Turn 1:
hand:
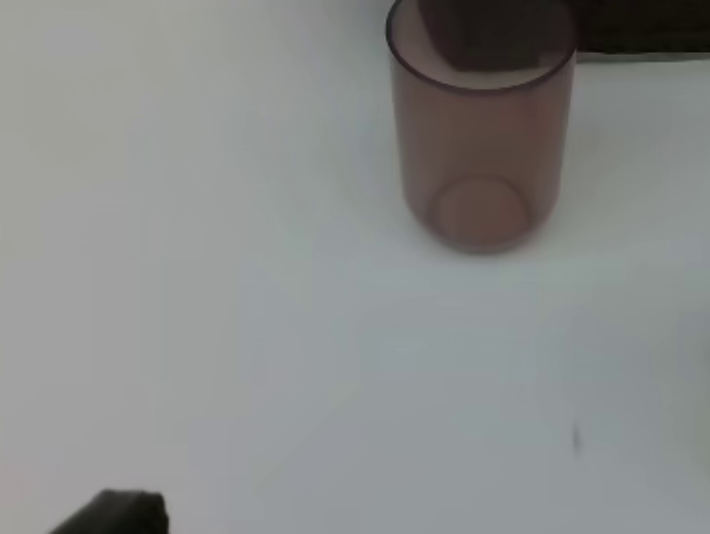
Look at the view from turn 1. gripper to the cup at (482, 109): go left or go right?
left
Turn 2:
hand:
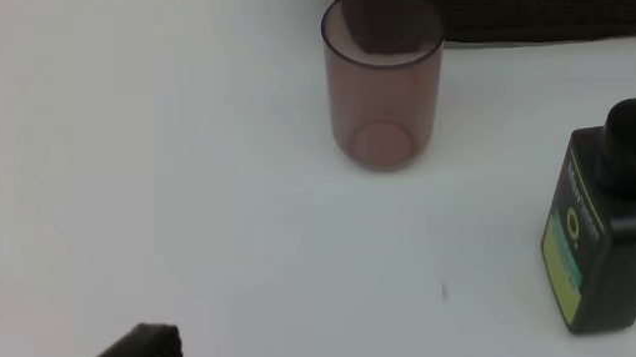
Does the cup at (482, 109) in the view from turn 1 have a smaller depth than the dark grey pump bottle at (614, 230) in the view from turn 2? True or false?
false
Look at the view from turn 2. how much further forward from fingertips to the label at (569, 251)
around 23.3 cm
